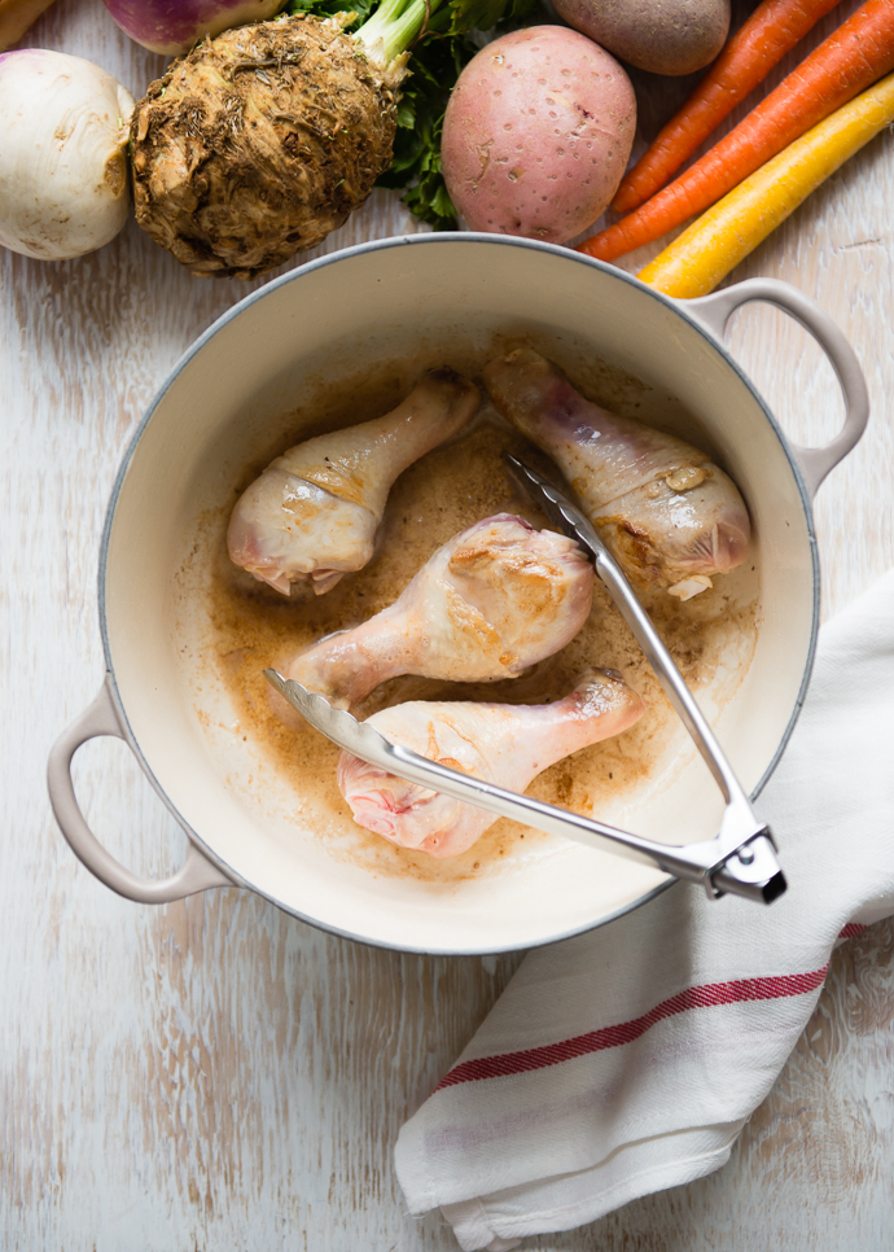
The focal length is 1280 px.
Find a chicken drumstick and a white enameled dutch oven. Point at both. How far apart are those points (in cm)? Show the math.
Chicken drumstick: pixel (464, 614), depth ~ 50.6 cm
White enameled dutch oven: pixel (425, 332), depth ~ 52.6 cm
Gap in the image plane ~ 11.8 cm
Depth gap = 52.6 - 50.6 = 2.0 cm
Total distance = sqrt(gap in the image plane**2 + depth gap**2) = sqrt(11.8**2 + 2.0**2) = 12.0 cm
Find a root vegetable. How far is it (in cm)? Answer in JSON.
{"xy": [261, 144], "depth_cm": 48.5}
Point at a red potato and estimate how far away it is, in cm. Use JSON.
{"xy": [537, 135], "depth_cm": 49.7}
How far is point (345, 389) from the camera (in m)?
0.540
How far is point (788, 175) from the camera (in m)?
0.527
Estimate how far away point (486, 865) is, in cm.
52.0
